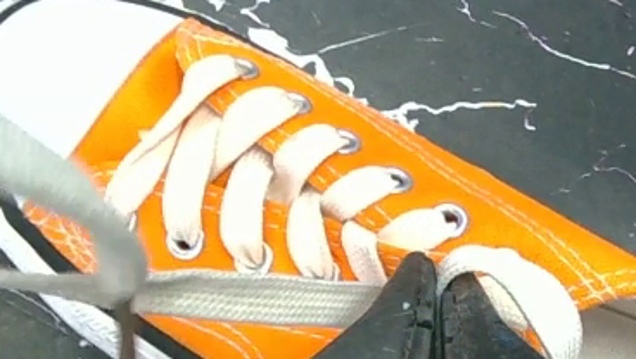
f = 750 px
Depth of the spot at 28,247 from the viewer? Answer in a sentence.
The depth is 0.20 metres.
Depth of the spot at 313,157 from the viewer? Answer in a sentence.
The depth is 0.17 metres.
Depth of the spot at 616,14 from the viewer? Answer in a sentence.
The depth is 0.25 metres.
Depth of the spot at 555,57 from the viewer? Answer in a sentence.
The depth is 0.25 metres.
Depth of the spot at 514,81 from the viewer? Answer in a sentence.
The depth is 0.24 metres.
Depth of the spot at 610,316 from the viewer? Answer in a sentence.
The depth is 0.16 metres.
